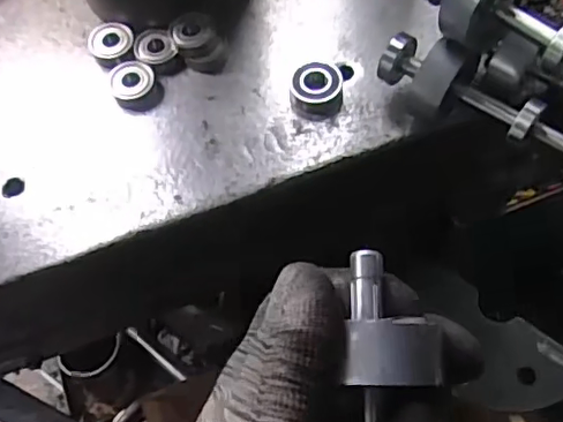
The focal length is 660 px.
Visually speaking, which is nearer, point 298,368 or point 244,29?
point 298,368

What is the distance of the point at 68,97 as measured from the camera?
450 millimetres

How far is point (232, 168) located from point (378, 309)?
0.20 meters

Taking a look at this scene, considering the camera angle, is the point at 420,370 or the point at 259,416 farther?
the point at 420,370

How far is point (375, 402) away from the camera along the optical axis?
22.5 cm

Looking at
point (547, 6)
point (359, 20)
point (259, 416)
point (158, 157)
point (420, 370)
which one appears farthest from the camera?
point (547, 6)

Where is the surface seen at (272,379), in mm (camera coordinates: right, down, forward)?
(-3, 51, 196)

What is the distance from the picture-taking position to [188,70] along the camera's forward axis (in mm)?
454

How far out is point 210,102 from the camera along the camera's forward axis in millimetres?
440

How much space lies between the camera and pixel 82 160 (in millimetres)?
425

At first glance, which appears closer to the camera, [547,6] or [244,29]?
[244,29]

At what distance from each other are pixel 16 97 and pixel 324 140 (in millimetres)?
211

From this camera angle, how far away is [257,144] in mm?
419

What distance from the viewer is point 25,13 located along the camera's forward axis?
49.1cm

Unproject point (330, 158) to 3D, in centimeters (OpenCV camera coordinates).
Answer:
(3.1, -3.3, 41.5)

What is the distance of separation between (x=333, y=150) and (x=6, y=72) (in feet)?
0.77

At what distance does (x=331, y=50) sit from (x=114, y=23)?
0.500 feet

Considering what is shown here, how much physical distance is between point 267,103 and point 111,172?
0.359 feet

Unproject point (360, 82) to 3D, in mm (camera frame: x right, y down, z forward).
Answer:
(52, -85, 440)

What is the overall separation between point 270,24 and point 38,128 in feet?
0.57

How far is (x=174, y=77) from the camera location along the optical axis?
17.80 inches

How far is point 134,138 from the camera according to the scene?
1.414ft

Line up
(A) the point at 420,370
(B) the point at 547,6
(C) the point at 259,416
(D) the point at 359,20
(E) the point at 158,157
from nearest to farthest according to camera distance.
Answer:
(C) the point at 259,416 → (A) the point at 420,370 → (E) the point at 158,157 → (D) the point at 359,20 → (B) the point at 547,6
